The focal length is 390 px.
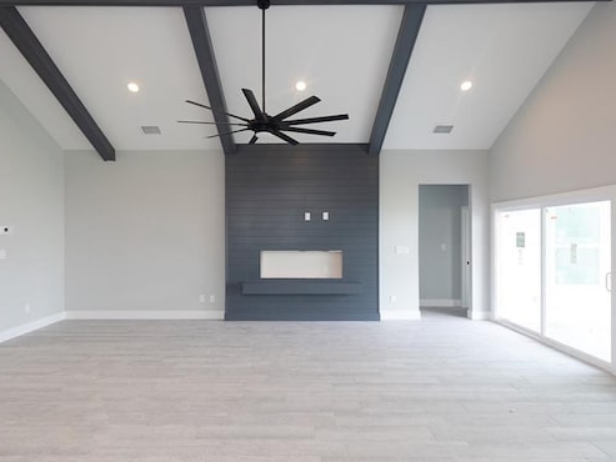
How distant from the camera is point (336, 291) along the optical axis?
6782 millimetres

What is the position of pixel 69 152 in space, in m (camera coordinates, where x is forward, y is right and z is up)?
(6.92, -4.34, 1.42)

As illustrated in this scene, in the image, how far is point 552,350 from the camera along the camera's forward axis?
17.6ft

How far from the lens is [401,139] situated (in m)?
6.95

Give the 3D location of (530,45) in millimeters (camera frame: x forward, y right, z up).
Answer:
(5253, 2858, 2394)

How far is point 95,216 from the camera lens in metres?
6.94

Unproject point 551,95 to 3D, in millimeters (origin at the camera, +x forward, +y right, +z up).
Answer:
(5557, 3305, 1846)

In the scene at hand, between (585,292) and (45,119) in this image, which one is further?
(45,119)

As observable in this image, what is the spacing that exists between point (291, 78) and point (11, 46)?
3662 millimetres

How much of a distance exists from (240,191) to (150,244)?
1.90 m

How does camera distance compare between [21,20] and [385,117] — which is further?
[385,117]

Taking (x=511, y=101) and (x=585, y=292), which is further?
(x=511, y=101)

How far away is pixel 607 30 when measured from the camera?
15.0 ft

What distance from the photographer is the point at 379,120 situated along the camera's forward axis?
6.19 m

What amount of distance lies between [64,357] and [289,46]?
15.9 feet

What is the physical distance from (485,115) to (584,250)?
2546mm

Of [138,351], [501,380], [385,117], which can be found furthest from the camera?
[385,117]

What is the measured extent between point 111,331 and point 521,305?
260 inches

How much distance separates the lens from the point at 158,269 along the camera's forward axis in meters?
6.98

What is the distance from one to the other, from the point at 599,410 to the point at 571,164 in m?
2.98

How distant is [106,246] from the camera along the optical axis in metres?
6.94

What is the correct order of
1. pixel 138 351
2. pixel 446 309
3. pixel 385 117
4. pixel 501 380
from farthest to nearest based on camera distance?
pixel 446 309 > pixel 385 117 > pixel 138 351 > pixel 501 380

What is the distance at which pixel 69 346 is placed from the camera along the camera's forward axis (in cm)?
520
